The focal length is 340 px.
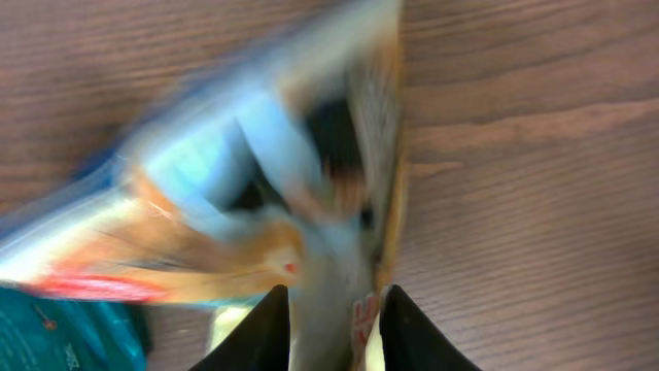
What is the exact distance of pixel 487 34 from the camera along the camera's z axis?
0.188 meters

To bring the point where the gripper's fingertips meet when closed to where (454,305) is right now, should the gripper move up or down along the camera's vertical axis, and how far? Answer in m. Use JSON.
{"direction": "down", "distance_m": 0.026}

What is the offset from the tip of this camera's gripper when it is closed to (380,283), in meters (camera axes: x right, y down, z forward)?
(0.025, 0.015, 0.072)

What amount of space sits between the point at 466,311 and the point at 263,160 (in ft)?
0.420

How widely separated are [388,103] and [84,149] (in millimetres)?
166

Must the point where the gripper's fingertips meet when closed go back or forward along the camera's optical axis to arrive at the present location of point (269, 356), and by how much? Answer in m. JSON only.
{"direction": "back", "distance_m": 0.029}

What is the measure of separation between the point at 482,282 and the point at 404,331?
11.8 cm

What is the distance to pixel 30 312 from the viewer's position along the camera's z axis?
0.474 ft

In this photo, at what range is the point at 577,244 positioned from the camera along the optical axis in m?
0.171

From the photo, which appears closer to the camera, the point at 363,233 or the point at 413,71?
the point at 363,233

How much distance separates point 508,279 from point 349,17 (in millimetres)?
165

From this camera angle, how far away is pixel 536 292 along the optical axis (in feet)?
0.551

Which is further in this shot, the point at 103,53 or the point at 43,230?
the point at 103,53

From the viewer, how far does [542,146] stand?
17.8 cm

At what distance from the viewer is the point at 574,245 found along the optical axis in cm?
17.1

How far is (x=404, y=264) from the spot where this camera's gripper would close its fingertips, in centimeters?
8.4

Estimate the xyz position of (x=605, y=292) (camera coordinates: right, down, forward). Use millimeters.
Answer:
(139, 54, 168)

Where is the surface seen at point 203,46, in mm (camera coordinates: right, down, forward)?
(-72, -79, 188)

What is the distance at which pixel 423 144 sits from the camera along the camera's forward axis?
0.587 feet

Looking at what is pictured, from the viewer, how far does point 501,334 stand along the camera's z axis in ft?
0.542

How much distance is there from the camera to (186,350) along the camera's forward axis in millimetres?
165

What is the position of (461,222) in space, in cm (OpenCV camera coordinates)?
(6.7, 1.9, 17.3)

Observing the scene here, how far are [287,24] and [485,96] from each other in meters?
0.118

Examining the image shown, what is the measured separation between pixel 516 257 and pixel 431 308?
0.051 metres

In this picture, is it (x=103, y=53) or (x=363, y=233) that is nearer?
(x=363, y=233)
